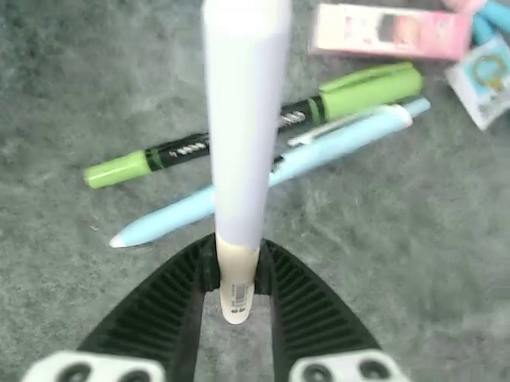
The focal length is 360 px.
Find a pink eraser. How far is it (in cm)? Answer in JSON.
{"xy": [346, 28], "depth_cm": 13.9}
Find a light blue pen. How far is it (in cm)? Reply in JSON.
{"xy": [392, 118], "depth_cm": 15.4}
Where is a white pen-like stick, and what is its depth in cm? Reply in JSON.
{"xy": [247, 32], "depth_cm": 5.6}
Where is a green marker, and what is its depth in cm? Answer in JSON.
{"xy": [356, 91], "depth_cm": 15.0}
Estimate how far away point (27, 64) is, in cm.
14.5
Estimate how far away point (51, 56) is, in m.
0.145
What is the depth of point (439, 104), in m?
0.158
